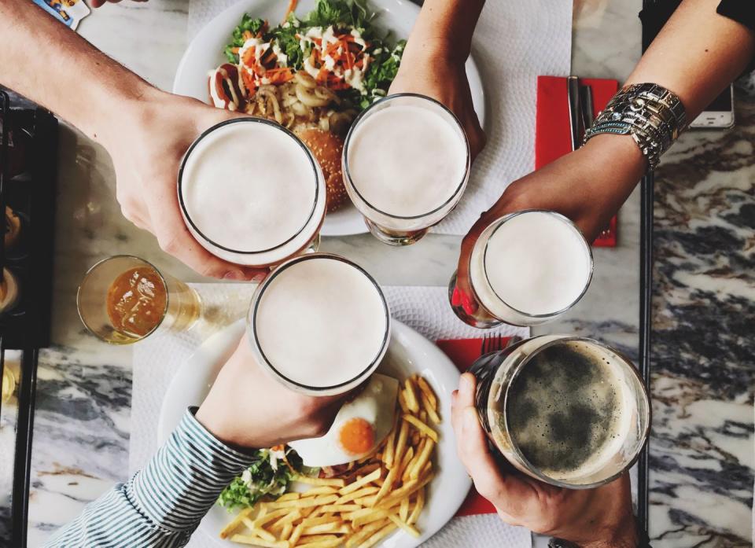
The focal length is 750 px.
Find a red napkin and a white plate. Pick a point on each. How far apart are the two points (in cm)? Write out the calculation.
Red napkin: pixel (464, 362), depth ≈ 67.5 cm
White plate: pixel (394, 365), depth ≈ 67.1 cm
Gap in the image plane ≈ 6.3 cm
Depth gap = 67.5 − 67.1 = 0.4 cm
Total distance = √(gap in the image plane² + depth gap²) = √(6.3² + 0.4²) = 6.3 cm
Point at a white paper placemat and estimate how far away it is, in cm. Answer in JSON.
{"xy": [233, 308], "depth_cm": 68.5}
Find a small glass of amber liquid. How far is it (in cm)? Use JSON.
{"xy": [134, 300], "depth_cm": 66.6}
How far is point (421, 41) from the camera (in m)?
0.613
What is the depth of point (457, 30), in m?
0.613
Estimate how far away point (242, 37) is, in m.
0.665
